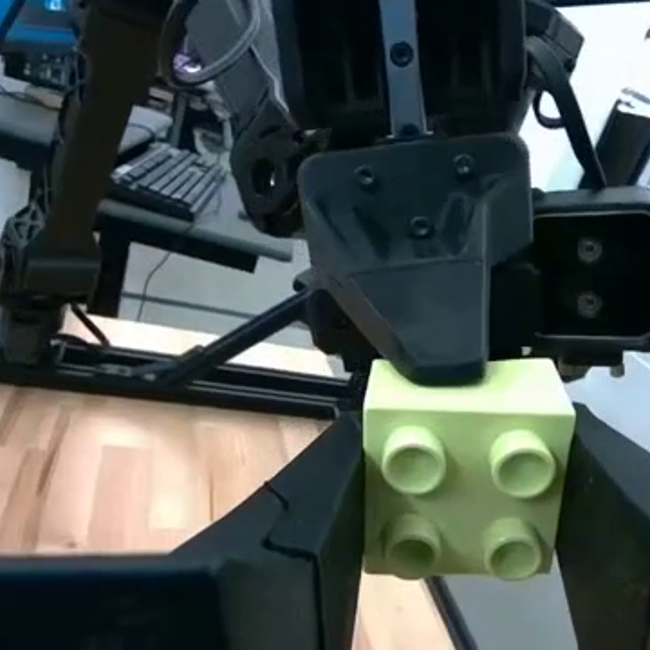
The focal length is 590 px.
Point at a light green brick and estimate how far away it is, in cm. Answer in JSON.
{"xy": [466, 472], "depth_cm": 9.0}
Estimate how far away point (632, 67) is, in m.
4.228
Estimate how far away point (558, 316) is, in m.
0.196
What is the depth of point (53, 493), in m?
0.464
